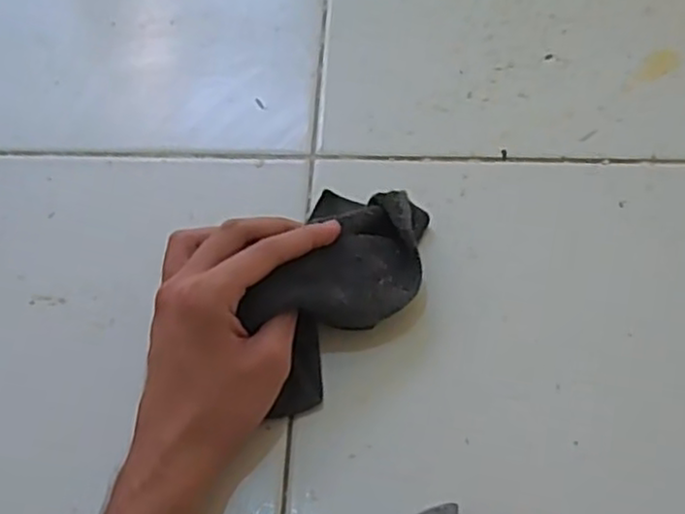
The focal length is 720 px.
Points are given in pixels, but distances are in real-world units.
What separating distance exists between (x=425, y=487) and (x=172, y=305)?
165 millimetres

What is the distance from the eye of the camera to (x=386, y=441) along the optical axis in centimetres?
39.9

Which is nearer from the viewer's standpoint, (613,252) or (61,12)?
(613,252)

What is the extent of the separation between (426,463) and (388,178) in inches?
7.60

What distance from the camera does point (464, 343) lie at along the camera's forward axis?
42.7 centimetres

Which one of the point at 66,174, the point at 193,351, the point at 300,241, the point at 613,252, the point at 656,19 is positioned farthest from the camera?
the point at 656,19

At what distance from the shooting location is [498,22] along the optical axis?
56.8cm

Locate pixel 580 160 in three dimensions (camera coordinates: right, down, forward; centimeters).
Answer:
(16.4, -6.7, 49.8)

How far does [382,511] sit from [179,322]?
5.71 inches

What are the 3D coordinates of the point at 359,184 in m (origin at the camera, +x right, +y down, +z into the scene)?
(0.011, -0.049, 0.485)

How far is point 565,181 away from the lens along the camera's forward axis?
1.600 ft

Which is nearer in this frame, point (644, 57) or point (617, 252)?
point (617, 252)

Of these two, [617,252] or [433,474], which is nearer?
[433,474]

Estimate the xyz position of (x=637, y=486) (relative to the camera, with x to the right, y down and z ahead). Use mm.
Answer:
(158, 123, 387)

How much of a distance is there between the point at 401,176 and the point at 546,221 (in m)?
0.101

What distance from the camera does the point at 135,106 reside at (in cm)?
54.4

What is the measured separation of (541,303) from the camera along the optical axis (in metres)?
0.436

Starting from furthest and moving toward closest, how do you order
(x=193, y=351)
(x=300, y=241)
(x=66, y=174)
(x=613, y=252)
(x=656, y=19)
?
(x=656, y=19) > (x=66, y=174) > (x=613, y=252) > (x=300, y=241) > (x=193, y=351)

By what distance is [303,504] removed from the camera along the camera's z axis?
1.257ft

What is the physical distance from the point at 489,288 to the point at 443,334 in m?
0.042

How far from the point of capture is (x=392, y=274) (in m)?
0.424

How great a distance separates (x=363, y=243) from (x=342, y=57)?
0.194 meters

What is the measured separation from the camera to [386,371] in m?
0.422
